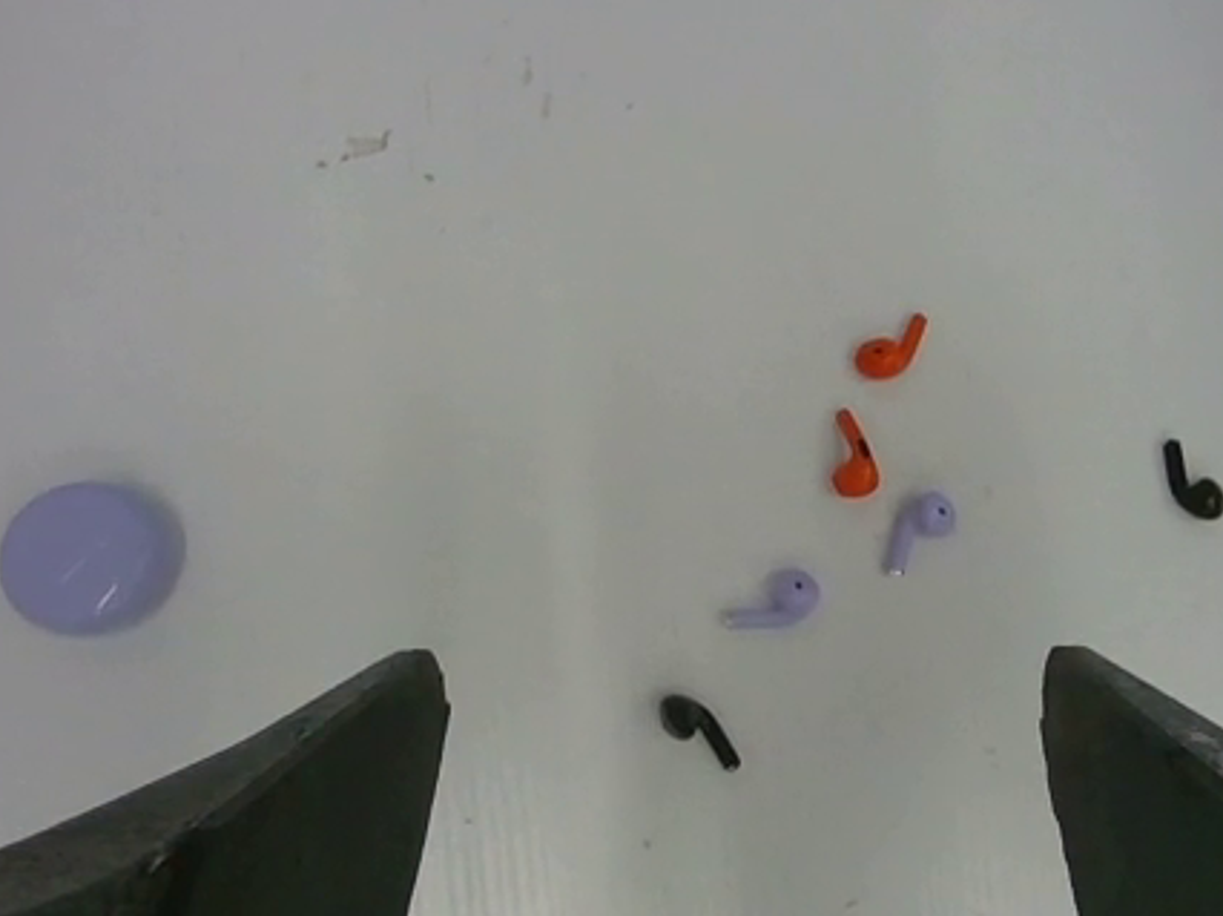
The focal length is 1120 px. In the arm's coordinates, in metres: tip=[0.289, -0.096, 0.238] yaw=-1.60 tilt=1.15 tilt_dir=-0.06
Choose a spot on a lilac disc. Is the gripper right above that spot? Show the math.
Lilac disc: at (90, 558)
Going straight down, the gripper lands at: (687, 773)
Offset right in the image ≈ -0.187 m
Offset up in the image ≈ 0.064 m
Image right, in the arm's axes = (cos(yaw), sin(yaw)) = (cos(-1.60), sin(-1.60)) = (-0.029, -1.000)
Image up, in the arm's axes = (-sin(yaw), cos(yaw)) = (1.000, -0.029)
Move = offset right × image right + offset up × image up = -0.187 × (-0.029, -1.000) + 0.064 × (1.000, -0.029) = (0.069, 0.185) m
New position = tip + move = (0.289, -0.096) + (0.069, 0.185) = (0.358, 0.089) m
Length of the move = √(0.069² + 0.185²) = 0.197 m
Lined up (within 0.02 m)? 0.197 ≥ 0.02, so no
